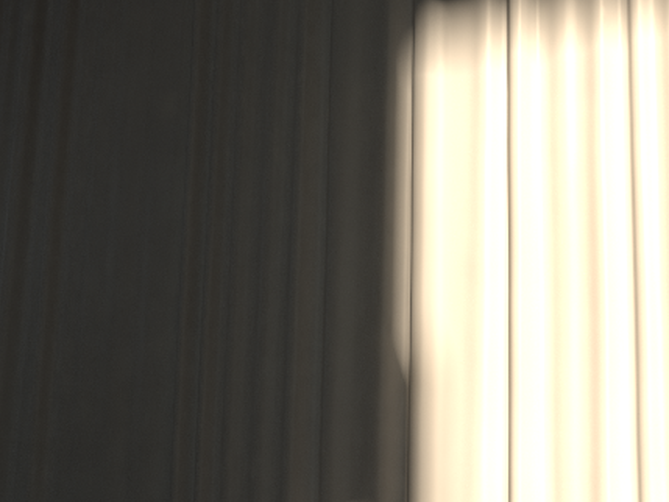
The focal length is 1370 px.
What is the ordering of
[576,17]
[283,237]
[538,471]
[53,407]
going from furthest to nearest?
1. [53,407]
2. [283,237]
3. [576,17]
4. [538,471]

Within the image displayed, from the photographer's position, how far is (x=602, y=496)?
6.87 meters

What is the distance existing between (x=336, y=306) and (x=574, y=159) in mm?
1544

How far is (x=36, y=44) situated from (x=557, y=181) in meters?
4.04

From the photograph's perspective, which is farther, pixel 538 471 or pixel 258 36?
pixel 258 36

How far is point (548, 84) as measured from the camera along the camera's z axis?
7609mm

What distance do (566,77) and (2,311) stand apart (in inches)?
159

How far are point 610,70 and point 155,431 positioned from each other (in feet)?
11.1

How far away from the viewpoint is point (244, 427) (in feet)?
26.4

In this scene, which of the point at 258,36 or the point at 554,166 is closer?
the point at 554,166

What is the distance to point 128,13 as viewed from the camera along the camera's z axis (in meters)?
9.17

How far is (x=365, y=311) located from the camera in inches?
307

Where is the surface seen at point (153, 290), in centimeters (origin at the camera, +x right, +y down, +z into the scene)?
(-114, 25, 855)

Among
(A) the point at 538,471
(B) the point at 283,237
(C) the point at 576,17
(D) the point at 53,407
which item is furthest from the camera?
(D) the point at 53,407

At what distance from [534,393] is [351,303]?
1215 millimetres

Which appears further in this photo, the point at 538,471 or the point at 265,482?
the point at 265,482

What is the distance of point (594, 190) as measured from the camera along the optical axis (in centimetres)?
728

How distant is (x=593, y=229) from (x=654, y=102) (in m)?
0.72

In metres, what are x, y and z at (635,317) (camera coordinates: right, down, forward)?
(1.51, 0.34, 7.07)

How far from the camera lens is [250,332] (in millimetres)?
8173

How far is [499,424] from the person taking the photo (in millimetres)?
7297

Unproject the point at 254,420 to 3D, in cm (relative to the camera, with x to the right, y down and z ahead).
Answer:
(-46, 99, 796)

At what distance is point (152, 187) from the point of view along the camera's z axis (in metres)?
8.75
